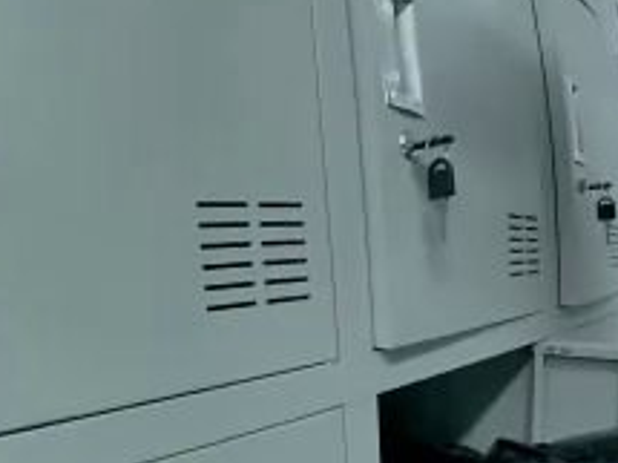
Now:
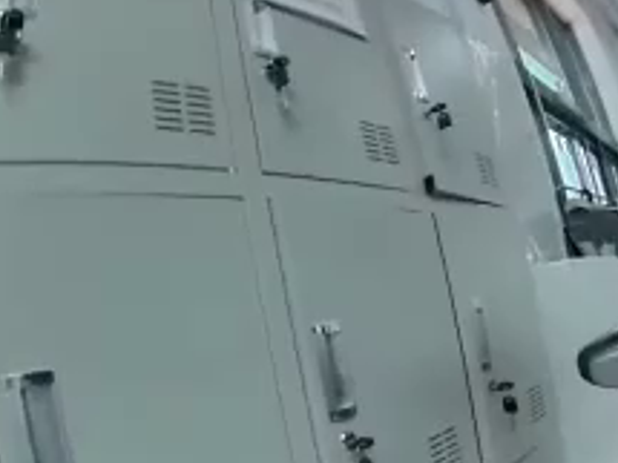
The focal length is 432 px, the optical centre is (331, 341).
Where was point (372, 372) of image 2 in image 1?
[447, 83]
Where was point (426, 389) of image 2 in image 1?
[510, 148]
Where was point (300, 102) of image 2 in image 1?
out of view
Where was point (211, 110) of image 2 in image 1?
out of view
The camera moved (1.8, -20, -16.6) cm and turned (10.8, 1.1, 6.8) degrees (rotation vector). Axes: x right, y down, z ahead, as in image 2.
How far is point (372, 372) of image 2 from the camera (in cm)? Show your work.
Same point in image 1: (447, 83)
Lens distortion: too large to triangulate
Depth ≈ 53.1 cm
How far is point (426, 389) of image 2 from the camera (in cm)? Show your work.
Same point in image 1: (510, 148)
Lens distortion: too large to triangulate
Depth ≈ 59.1 cm
